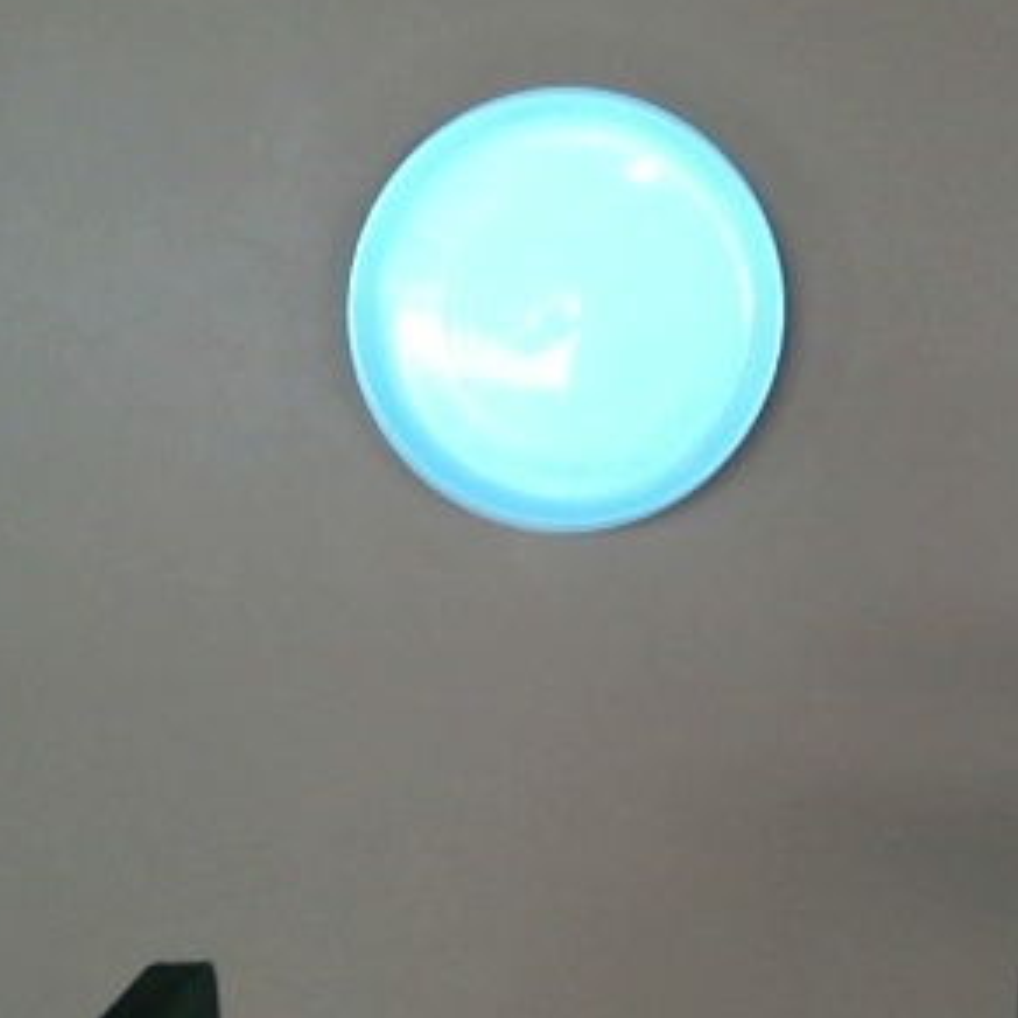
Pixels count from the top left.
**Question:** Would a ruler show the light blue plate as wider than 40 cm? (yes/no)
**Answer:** No.

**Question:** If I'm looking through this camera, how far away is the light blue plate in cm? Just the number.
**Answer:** 58.8

